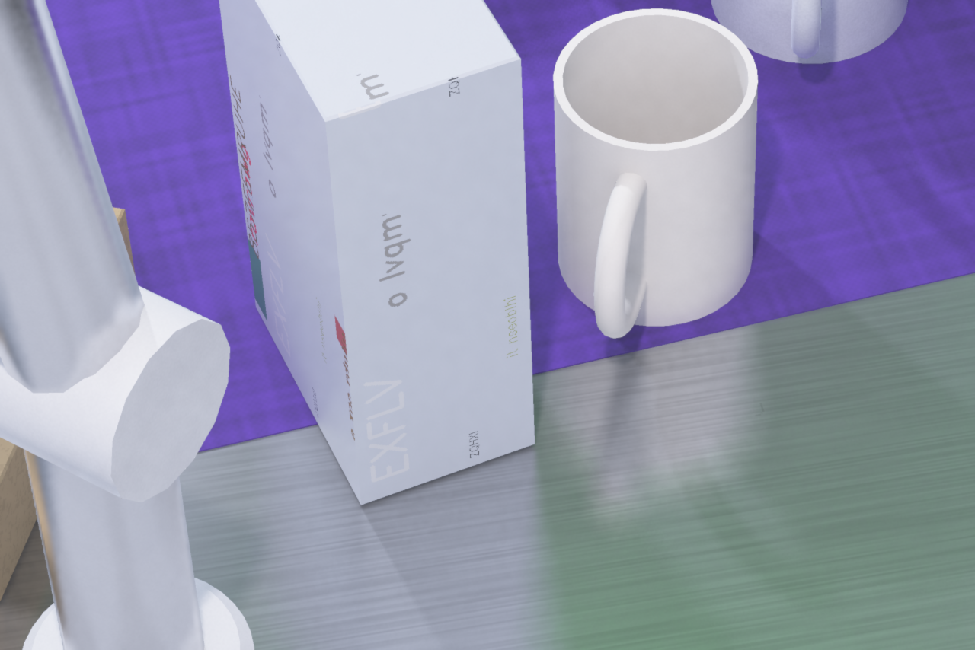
The box at column 388, row 225 appears at a camera distance of 107.1 cm.
The mug at column 655, row 199 appears at a camera distance of 116.1 cm.
Point column 311, row 86 appears at a camera distance of 103.8 cm.
Point column 284, row 84 appears at a camera distance of 106.4 cm.
Point column 703, row 310 appears at a camera distance of 120.6 cm.
Point column 525, row 86 appears at a camera distance of 128.6 cm.
From the viewpoint of this photo, point column 575, row 349 is 120.1 cm away.
